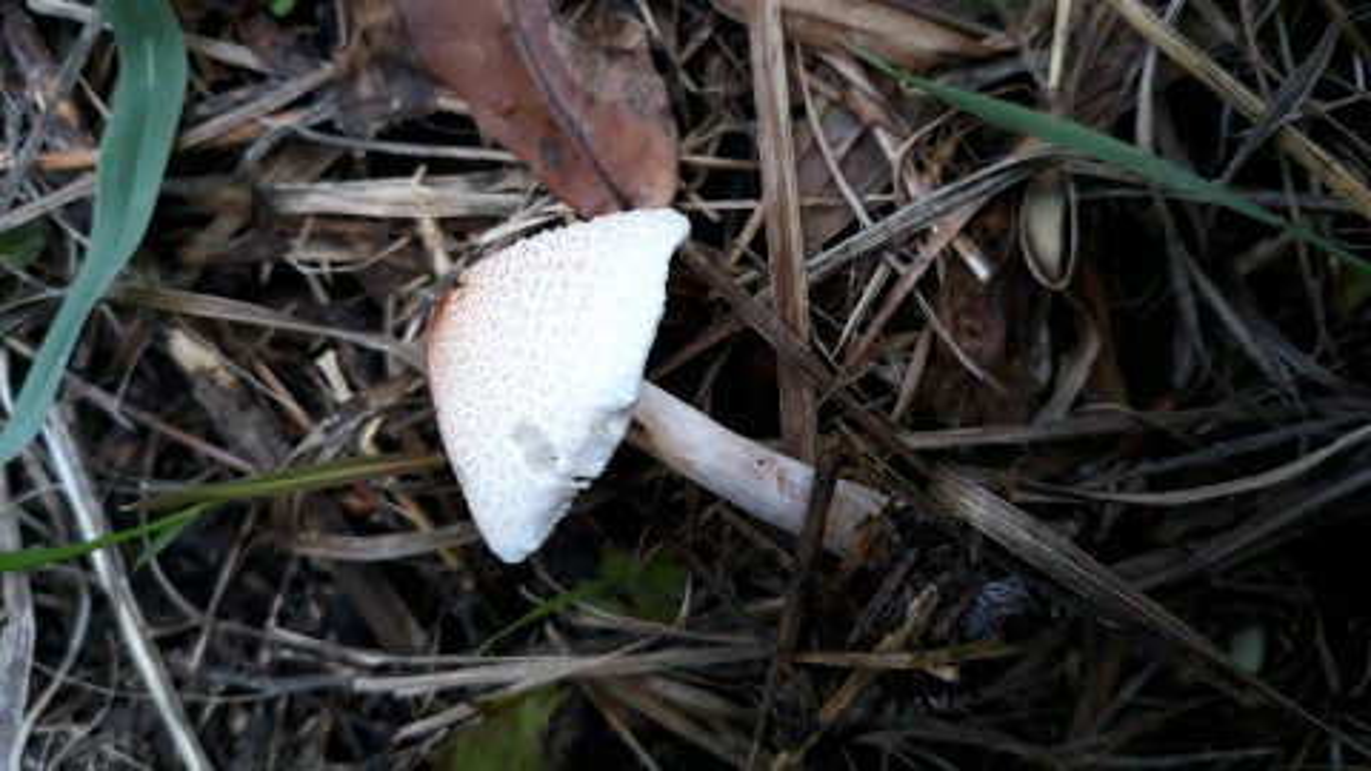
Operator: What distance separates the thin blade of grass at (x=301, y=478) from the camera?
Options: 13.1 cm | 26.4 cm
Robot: 26.4 cm
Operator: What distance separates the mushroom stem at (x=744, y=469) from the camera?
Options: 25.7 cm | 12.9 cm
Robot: 25.7 cm
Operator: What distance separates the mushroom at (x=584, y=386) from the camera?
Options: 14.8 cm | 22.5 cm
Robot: 22.5 cm
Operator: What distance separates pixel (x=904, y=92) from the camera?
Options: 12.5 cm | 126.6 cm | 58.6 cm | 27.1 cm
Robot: 27.1 cm
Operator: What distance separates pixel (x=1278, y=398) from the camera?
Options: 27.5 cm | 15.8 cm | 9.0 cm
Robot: 27.5 cm
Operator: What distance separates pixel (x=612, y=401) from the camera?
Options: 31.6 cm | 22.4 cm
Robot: 22.4 cm
